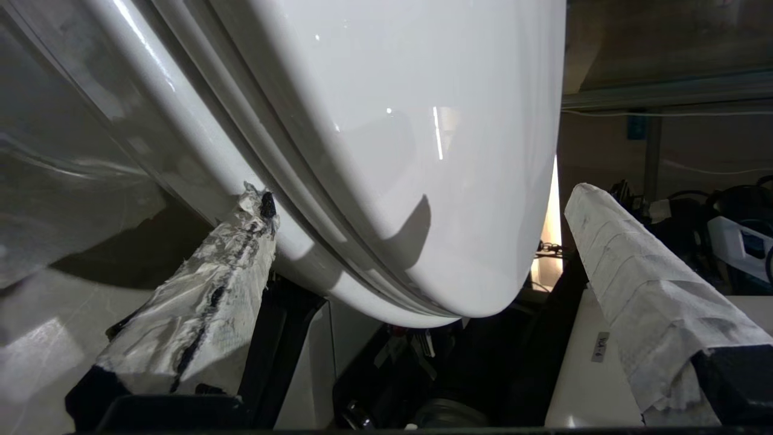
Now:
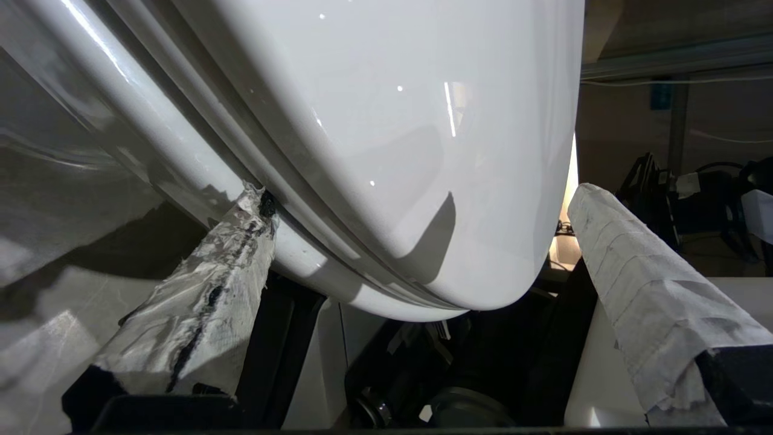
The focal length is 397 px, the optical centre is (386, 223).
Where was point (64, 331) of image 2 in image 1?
[51, 340]
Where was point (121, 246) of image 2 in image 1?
[113, 256]
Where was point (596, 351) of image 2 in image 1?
[575, 364]
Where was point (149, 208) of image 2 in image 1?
[143, 218]
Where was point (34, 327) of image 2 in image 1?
[20, 334]
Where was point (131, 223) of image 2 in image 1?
[125, 233]
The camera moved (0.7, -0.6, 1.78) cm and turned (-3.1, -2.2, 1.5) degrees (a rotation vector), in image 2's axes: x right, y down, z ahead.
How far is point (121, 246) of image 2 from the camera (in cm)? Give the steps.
Match in image 1: (113, 256)
Lens distortion: small
With the camera's turn undone = (113, 256) rotated by (3.1, 2.2, -1.5) degrees = (136, 241)
Disparity in x = 136 - 121 = 15 px
Pixels from centre = 136 - 386 = -250 px
Depth = (focal length · move right - pixels from centre · move ahead) / disparity = (397 · 0.7 - (-250) · 1.78) / 15 = (277.9 - (-445)) / 15 = 722.9 / 15 = 48.2 cm
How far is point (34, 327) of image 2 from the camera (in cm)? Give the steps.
Match in image 1: (20, 334)
Lens distortion: small
With the camera's turn undone = (20, 334) rotated by (3.1, 2.2, -1.5) degrees = (55, 317)
Disparity in x = 55 - 34 = 21 px
Pixels from centre = 55 - 386 = -331 px
Depth = (focal length · move right - pixels from centre · move ahead) / disparity = (397 · 0.7 - (-331) · 1.78) / 21 = (277.9 - (-589.18)) / 21 = 867.08 / 21 = 41.3 cm
